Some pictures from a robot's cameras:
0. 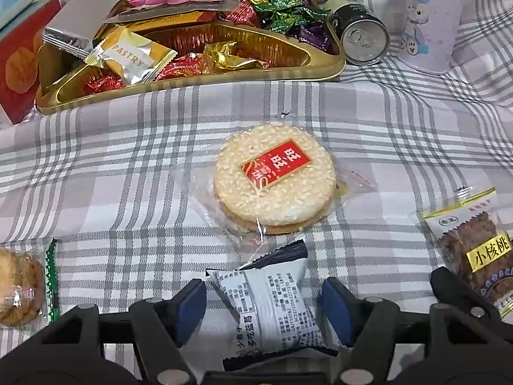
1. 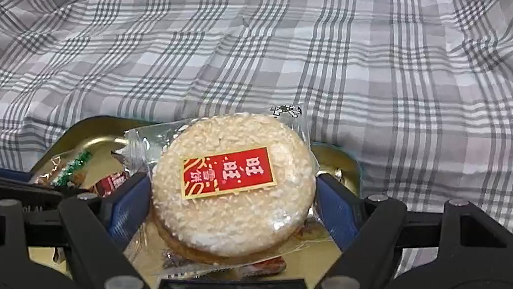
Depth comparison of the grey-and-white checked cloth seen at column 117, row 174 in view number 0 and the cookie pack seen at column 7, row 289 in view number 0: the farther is the grey-and-white checked cloth.
